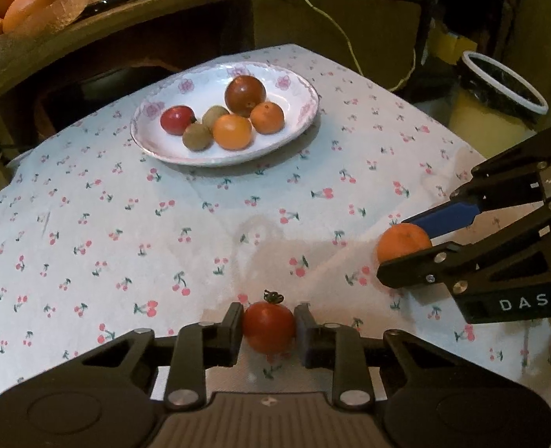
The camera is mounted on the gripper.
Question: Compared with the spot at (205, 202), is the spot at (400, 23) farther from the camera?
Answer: Yes.

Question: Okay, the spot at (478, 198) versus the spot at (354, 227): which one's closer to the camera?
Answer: spot at (478, 198)

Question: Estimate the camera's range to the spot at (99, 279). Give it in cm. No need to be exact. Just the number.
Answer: 19

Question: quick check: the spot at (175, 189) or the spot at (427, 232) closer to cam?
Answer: spot at (427, 232)

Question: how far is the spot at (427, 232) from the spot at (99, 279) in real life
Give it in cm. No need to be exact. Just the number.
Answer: 23

